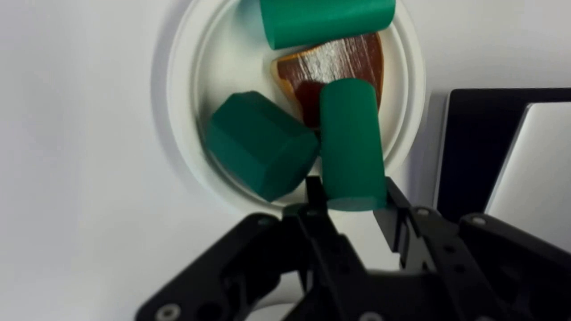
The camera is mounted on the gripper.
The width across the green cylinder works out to 1.1 inches.
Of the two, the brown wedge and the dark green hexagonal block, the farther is the brown wedge.
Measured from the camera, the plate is 6.4 inches away.
